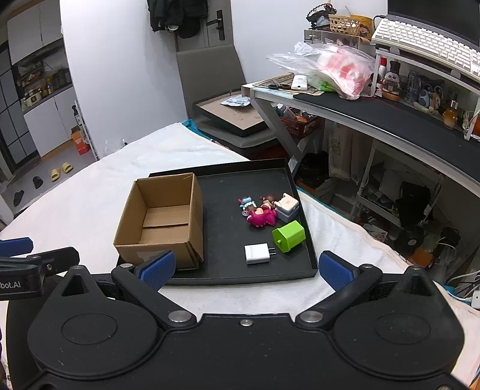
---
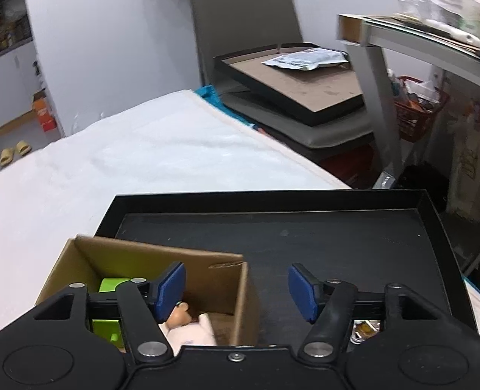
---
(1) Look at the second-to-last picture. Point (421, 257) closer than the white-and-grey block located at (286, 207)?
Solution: no
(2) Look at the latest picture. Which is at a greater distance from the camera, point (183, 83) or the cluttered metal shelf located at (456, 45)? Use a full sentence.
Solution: In terms of distance to the camera, between point (183, 83) and the cluttered metal shelf located at (456, 45) the larger belongs to point (183, 83).
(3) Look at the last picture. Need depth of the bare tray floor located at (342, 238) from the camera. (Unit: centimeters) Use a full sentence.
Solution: The distance from the camera to the bare tray floor located at (342, 238) comes out to 30.8 cm.
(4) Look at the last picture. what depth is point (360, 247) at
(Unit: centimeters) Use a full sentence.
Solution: Point (360, 247) sits 29.7 cm from the camera.
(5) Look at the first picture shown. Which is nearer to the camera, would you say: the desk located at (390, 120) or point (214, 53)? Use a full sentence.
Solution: Comparing the desk located at (390, 120) with point (214, 53), the nearer to the camera is the desk located at (390, 120).
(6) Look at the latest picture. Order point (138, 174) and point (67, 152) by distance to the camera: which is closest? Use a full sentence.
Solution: Comparing point (138, 174) with point (67, 152), the nearer to the camera is point (138, 174).
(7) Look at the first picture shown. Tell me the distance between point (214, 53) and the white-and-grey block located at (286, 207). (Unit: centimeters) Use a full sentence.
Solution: Measured point to point, point (214, 53) and the white-and-grey block located at (286, 207) are 99.5 cm apart.
